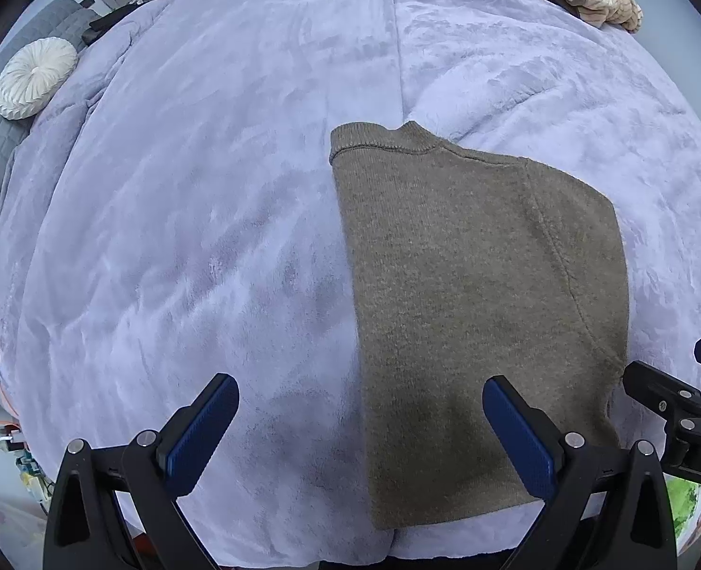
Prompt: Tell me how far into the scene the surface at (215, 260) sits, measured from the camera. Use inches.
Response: 9.3 in

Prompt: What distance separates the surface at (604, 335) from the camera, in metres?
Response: 0.134 m

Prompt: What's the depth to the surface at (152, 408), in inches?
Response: 7.9 in

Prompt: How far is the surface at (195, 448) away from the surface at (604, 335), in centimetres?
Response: 22.3 cm

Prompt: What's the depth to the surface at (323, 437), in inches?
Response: 7.9 in

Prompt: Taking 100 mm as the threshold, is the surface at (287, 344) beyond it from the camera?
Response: yes

